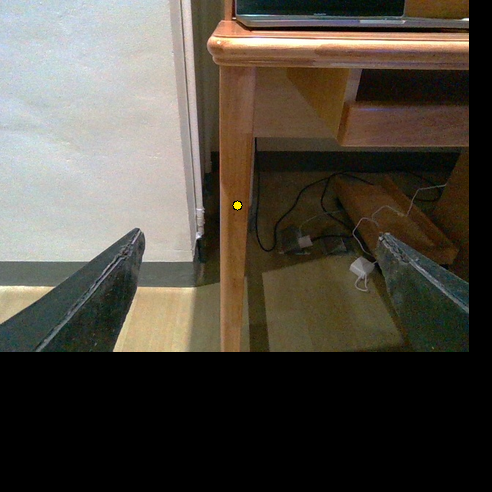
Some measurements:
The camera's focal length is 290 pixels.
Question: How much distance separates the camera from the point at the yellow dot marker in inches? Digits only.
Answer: 15.2

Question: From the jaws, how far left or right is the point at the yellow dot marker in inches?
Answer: left by 0.2

